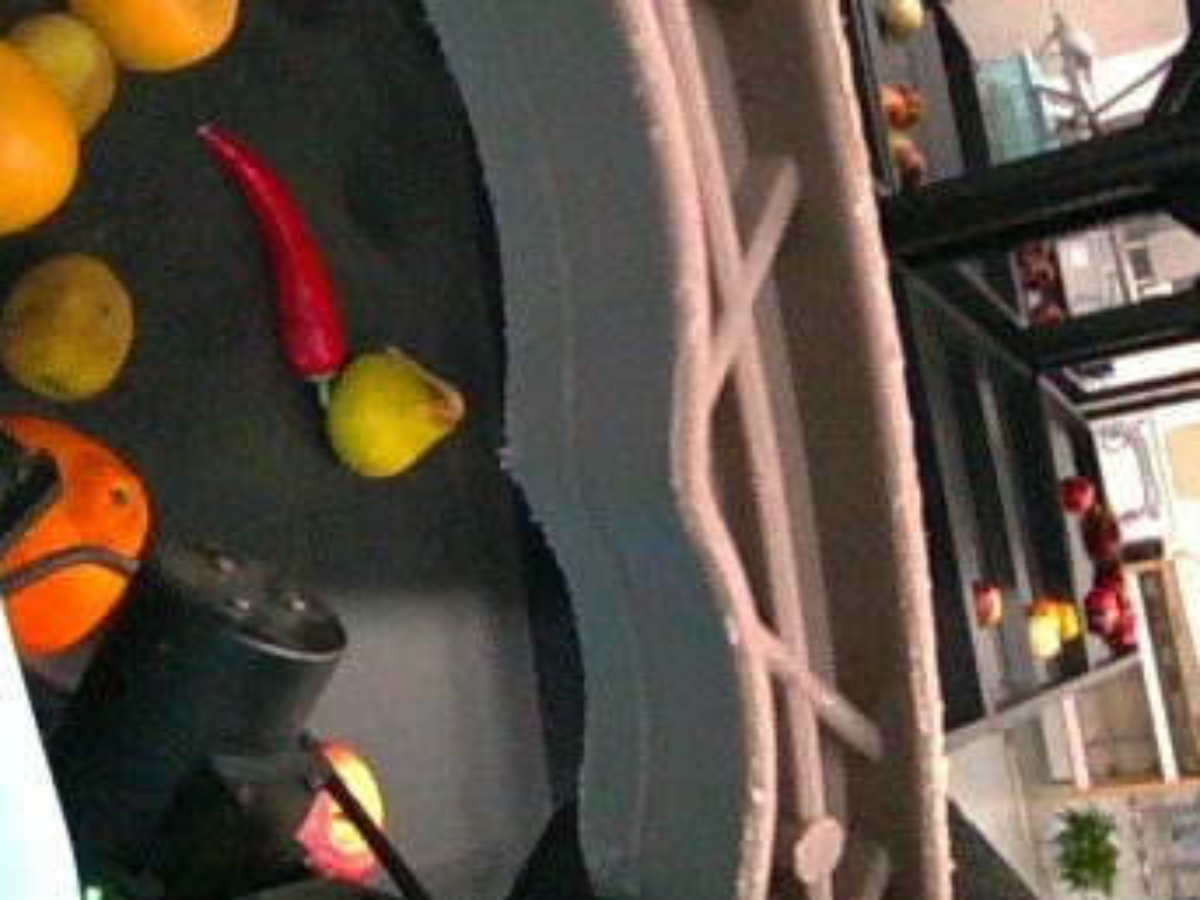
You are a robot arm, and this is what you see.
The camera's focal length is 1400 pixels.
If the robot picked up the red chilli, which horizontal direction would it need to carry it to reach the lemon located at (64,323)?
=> left
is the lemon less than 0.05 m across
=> nope
